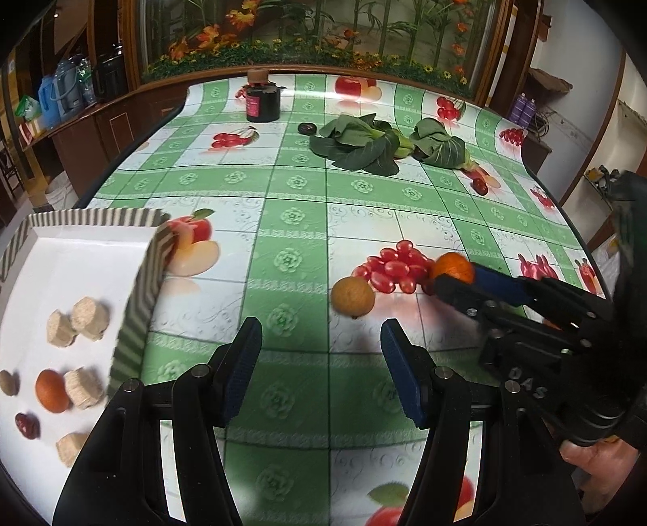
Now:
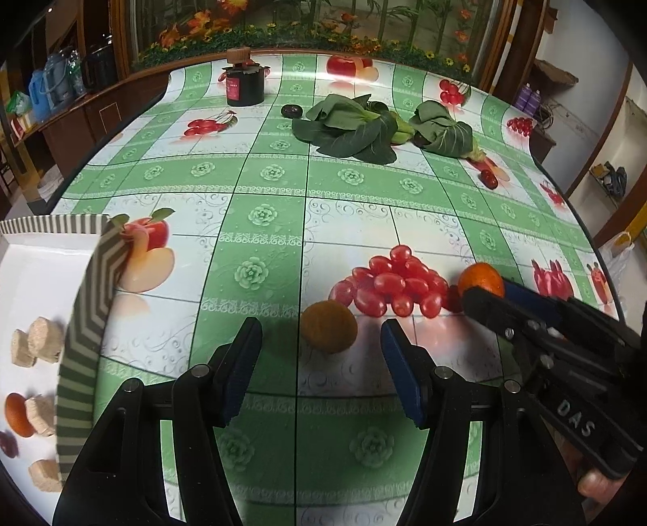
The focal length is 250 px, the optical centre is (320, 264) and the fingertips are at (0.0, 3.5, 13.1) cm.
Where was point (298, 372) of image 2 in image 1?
[329, 334]
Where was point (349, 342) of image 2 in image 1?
[368, 310]
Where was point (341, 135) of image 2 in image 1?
[352, 151]
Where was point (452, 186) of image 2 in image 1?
[447, 193]
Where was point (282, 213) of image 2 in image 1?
[308, 215]
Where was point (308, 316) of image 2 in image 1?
[335, 291]
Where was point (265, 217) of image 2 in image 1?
[295, 217]
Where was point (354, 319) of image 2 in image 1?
[371, 293]
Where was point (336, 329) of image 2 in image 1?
[357, 301]
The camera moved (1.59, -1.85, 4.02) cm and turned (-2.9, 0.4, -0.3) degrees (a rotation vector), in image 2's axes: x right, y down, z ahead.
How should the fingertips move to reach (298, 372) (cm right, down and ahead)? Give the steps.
Match in image 1: (329, 334)
Lens distortion: too large to triangulate
Depth by eye ~ 12.0 cm
Right of the camera ~ -1.2 cm
Down from the camera ~ 5.5 cm
From the fingertips = (right, down, depth) - fingertips = (-1.2, 5.5, 12.0) - (0.0, 3.5, 13.1) = (-1.2, 2.0, -1.1) cm
Between the fingers? maybe
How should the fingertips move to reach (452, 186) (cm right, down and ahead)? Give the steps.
Match in image 1: (447, 193)
Lens distortion: too large to triangulate
Depth by eye ~ 23.2 cm
Right of the camera ~ 14.1 cm
Down from the camera ~ -8.3 cm
From the fingertips = (right, down, depth) - fingertips = (14.1, -8.3, 23.2) - (0.0, 3.5, 13.1) = (14.1, -11.8, 10.1) cm
Between the fingers? no
